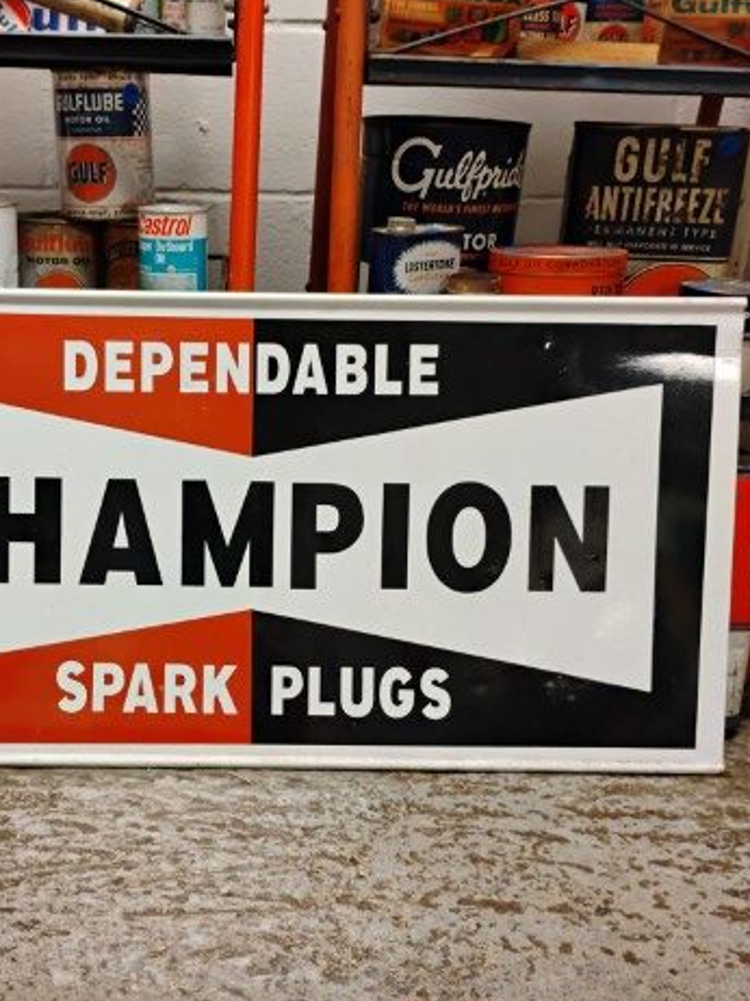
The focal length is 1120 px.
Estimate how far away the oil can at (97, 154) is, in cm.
117.1
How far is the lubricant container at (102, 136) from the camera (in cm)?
117.1
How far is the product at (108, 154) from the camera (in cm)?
117.1
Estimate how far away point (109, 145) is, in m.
1.119
